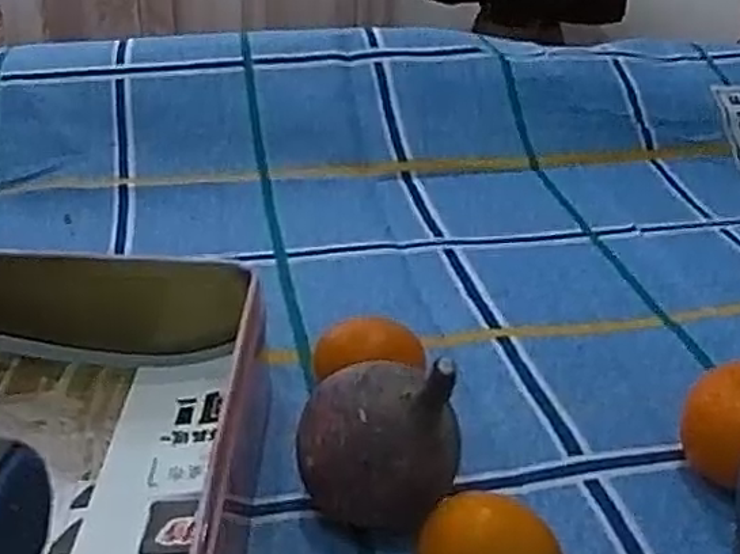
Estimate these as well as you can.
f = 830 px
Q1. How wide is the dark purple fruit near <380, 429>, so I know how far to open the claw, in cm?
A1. About 4.7 centimetres

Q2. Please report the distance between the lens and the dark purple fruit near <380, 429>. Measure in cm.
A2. About 22.5 centimetres

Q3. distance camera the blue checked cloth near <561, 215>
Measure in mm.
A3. About 433 millimetres

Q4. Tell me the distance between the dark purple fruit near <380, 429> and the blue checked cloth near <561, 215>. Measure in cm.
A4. About 23.6 centimetres

